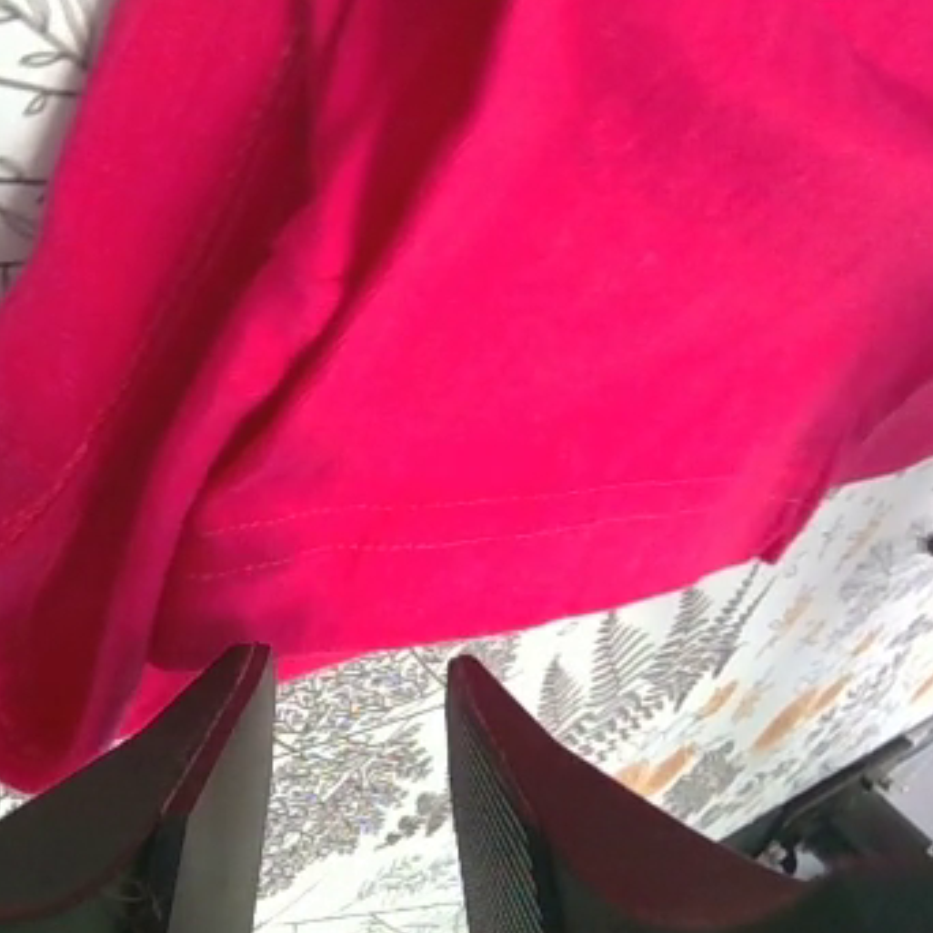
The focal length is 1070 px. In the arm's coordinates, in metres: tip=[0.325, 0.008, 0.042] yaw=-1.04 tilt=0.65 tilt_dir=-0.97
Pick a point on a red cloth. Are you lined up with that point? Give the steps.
Red cloth: at (519, 230)
Where the gripper would land if lowered vertically: (299, 614)
Error right in the image ≈ 0.035 m
Error up in the image ≈ 0.050 m
Image right, in the arm's axes = (cos(yaw), sin(yaw)) = (cos(-1.04), sin(-1.04)) = (0.506, -0.862)
Image up, in the arm's axes = (-sin(yaw), cos(yaw)) = (0.862, 0.506)
Move = error right × image right + error up × image up = 0.035 × (0.506, -0.862) + 0.050 × (0.862, 0.506) = (0.061, -0.005) m
New position = tip + move = (0.325, 0.008) + (0.061, -0.005) = (0.386, 0.003) m
Length of the move = √(0.061² + (-0.005)²) = 0.061 m
Lined up (within 0.02 m)? 0.061 ≥ 0.02, so no
